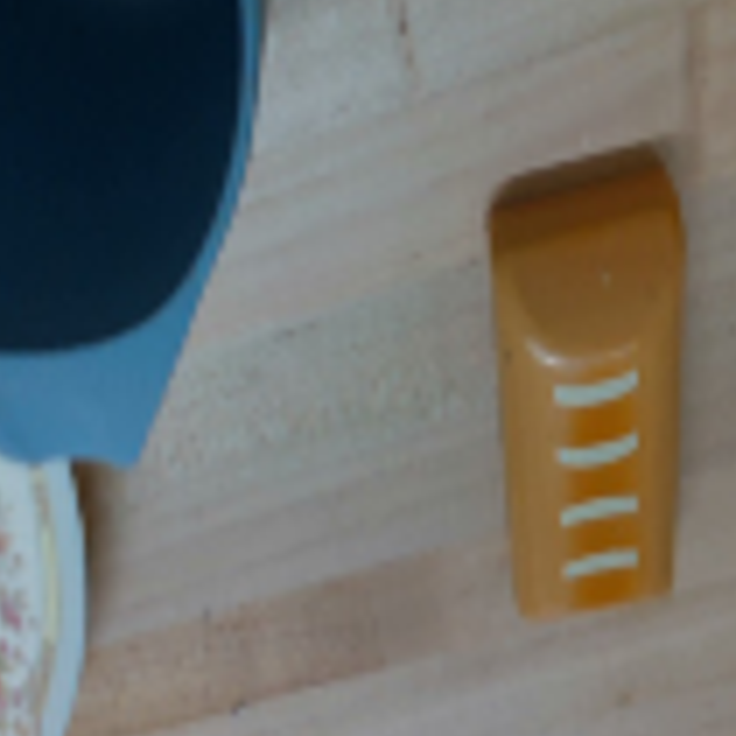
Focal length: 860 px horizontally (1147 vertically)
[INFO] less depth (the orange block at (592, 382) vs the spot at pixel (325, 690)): orange block at (592, 382)
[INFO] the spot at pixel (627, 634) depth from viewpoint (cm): 29.0
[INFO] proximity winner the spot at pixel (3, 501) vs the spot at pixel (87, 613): spot at pixel (3, 501)
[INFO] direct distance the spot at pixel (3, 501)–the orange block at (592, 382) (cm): 15.8
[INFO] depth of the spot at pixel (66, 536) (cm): 23.8
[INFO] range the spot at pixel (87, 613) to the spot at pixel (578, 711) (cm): 16.8
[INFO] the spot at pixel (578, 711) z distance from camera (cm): 30.5
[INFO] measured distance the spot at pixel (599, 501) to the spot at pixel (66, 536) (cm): 14.5
